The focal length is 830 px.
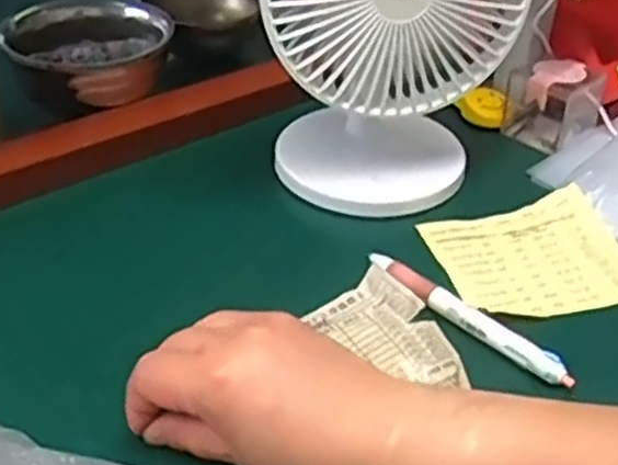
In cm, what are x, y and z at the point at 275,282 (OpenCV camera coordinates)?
(-2.3, 3.5, 59.3)

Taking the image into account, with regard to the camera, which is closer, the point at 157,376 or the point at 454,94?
the point at 157,376

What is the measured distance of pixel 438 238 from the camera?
0.540 metres

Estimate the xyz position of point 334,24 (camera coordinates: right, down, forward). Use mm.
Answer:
(16, -127, 505)

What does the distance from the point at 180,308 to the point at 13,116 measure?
18.4 centimetres

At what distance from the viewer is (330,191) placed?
56.8 cm

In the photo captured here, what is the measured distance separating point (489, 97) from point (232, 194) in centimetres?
23.2

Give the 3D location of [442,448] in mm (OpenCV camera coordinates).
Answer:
(55, 89, 343)

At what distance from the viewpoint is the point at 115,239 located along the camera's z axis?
60.2 cm

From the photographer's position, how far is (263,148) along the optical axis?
23.04 inches

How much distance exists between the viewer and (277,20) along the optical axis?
49.4 cm

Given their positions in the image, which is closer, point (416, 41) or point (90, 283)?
point (416, 41)

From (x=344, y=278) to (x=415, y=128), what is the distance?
132mm

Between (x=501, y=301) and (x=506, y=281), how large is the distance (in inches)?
0.74

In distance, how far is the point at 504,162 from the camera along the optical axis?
658 millimetres

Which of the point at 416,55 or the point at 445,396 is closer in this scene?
the point at 445,396

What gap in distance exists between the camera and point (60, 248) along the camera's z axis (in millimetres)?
602

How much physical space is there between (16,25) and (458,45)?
0.329m

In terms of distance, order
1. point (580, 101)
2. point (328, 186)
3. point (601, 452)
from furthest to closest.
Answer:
point (580, 101)
point (328, 186)
point (601, 452)

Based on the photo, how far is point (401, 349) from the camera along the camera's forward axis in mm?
437

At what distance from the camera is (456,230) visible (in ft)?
1.798

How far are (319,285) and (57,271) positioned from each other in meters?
0.186

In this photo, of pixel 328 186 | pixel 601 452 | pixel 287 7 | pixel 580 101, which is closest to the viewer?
pixel 601 452
